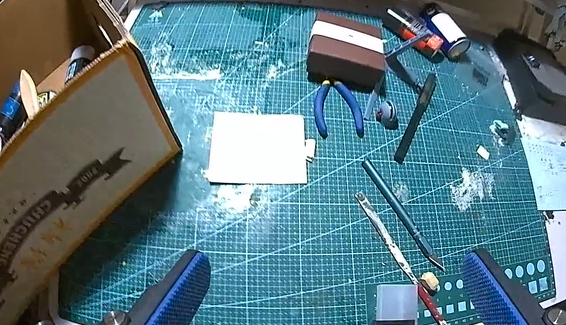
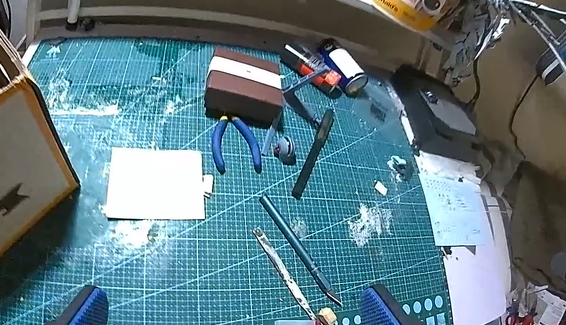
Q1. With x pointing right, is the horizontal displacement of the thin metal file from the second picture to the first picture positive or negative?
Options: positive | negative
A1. positive

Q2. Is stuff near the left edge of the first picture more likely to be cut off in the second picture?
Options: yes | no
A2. yes

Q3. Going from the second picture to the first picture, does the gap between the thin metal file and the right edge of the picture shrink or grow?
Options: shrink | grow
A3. shrink

